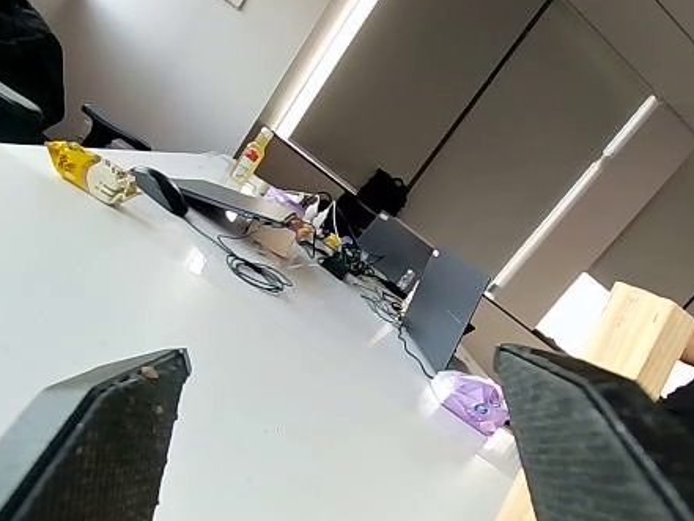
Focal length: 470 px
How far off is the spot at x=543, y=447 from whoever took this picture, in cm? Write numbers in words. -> Eight centimetres
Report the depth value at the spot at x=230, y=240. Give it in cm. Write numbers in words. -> Eighty-five centimetres
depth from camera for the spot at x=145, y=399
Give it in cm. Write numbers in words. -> Eight centimetres
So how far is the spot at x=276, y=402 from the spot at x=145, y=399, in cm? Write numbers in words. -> Thirty-six centimetres
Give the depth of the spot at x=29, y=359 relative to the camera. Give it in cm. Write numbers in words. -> Twenty-seven centimetres
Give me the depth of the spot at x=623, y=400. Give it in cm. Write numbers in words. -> Seven centimetres
